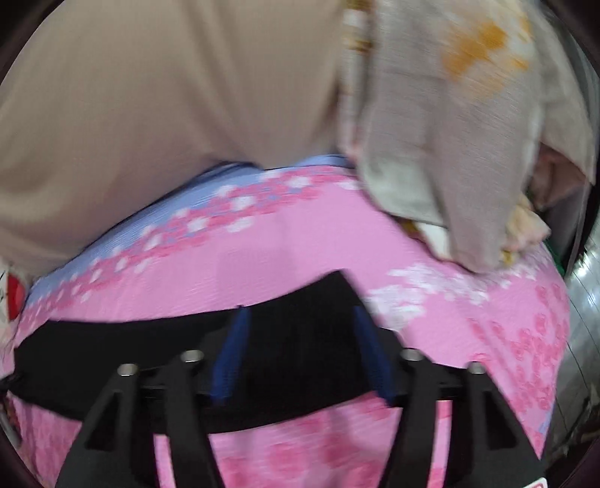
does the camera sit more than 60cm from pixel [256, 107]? No.
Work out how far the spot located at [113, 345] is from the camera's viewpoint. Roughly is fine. About 23cm.
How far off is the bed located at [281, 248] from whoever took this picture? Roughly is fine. About 29cm.
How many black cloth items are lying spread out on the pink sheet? One
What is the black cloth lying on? The black cloth is lying on a pink patterned sheet.
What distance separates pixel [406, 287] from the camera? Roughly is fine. About 23cm.
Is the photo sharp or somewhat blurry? The photo is somewhat blurry.
